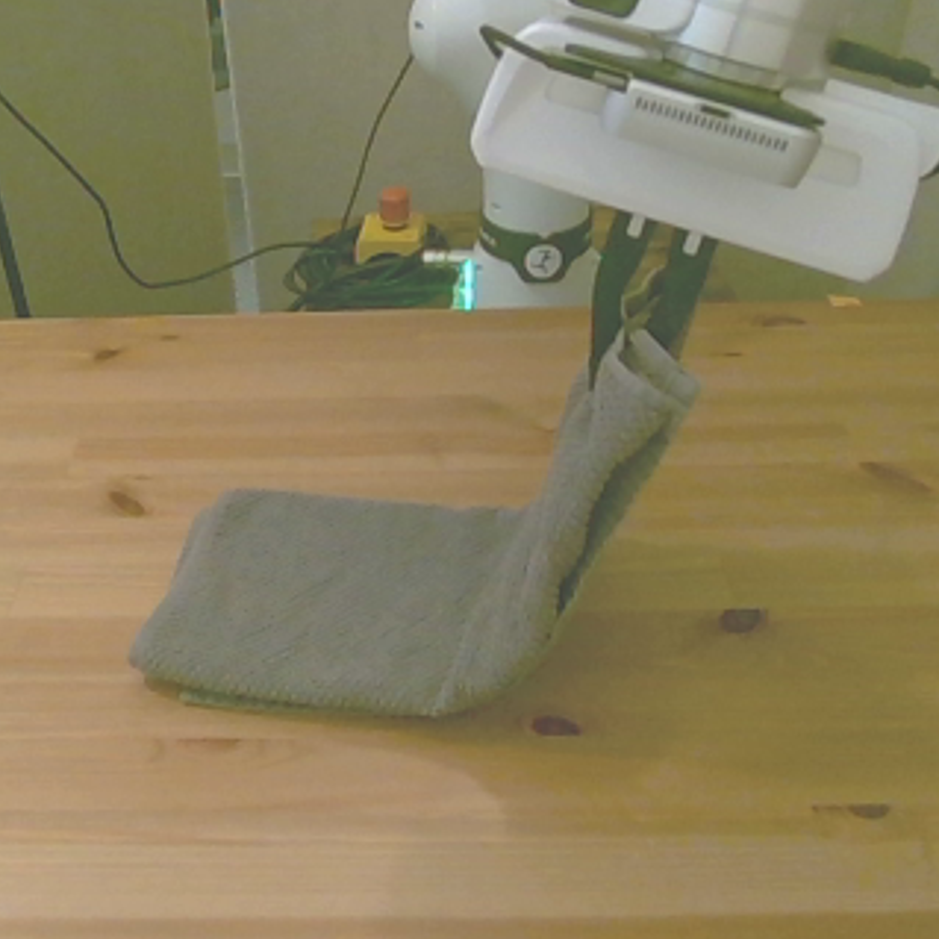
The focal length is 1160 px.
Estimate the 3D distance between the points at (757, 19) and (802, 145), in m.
0.068
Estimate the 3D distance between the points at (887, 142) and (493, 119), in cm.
17.0
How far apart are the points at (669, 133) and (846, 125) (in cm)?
7.3
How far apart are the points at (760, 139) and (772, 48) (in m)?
0.049
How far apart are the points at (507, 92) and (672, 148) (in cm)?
7.8
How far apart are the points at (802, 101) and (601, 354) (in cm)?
14.8
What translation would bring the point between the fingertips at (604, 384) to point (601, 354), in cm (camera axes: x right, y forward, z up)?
-0.5, -1.8, 1.4
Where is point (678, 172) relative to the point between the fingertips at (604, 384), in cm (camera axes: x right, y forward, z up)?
1.9, -6.9, 9.5
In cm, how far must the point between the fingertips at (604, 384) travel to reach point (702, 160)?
12.7
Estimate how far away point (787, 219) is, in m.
0.520
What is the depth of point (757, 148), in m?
0.514
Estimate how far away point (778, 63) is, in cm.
47.7
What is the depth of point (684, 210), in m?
0.530
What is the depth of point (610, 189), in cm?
53.6
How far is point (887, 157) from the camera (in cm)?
49.9
